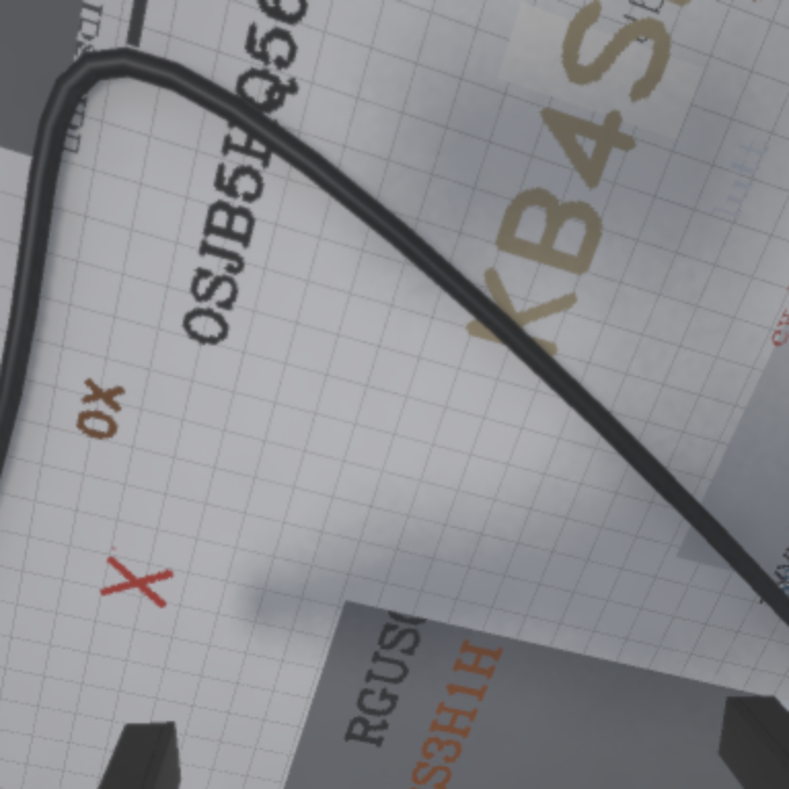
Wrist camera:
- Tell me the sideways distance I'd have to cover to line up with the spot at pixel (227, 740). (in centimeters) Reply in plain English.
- The TCP must translate sideways to align with the spot at pixel (227, 740), by 4.9 centimeters to the left.
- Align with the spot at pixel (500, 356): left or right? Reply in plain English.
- To bring the tool in line with the spot at pixel (500, 356), nudge it right.
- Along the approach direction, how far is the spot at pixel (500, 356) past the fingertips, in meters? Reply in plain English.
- The forward offset of the spot at pixel (500, 356) from the gripper's fingertips along the gripper's pointing direction is 0.042 meters.
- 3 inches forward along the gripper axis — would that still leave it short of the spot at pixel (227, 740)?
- no
